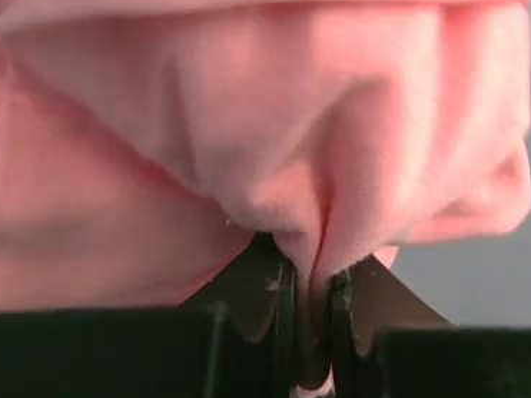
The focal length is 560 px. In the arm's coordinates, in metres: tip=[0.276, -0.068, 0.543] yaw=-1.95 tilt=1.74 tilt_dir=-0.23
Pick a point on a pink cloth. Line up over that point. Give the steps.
Pink cloth: at (246, 22)
Spot straight below the gripper: (317, 217)
Error right in the image ≈ -0.049 m
Error up in the image ≈ -0.007 m (measured parallel to the ground, though from here the point appears above the landing spot)
Image right, in the arm's axes = (cos(yaw), sin(yaw)) = (cos(-1.95), sin(-1.95)) = (-0.370, -0.929)
Image up, in the arm's axes = (-sin(yaw), cos(yaw)) = (0.929, -0.370)
Move = error right × image right + error up × image up = -0.049 × (-0.370, -0.929) + (-0.007) × (0.929, -0.370) = (0.012, 0.048) m
Goal = tip + move = (0.276, -0.068) + (0.012, 0.048) = (0.288, -0.020) m
Distance to move = √(0.012² + 0.048²) = 0.049 m
Lined up before the move (within 0.02 m)? 0.049 ≥ 0.02, so no
